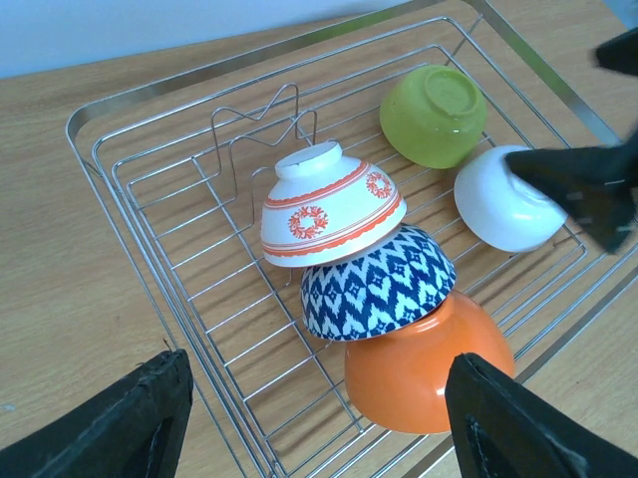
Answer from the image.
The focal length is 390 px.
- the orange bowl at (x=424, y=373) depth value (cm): 22.5
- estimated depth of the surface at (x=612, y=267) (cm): 42.7
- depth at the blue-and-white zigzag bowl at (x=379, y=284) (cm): 23.7
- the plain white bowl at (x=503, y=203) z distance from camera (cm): 34.9
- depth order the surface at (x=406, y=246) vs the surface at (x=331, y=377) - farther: surface at (x=331, y=377)
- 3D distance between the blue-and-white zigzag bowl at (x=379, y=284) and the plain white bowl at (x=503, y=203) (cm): 18.2
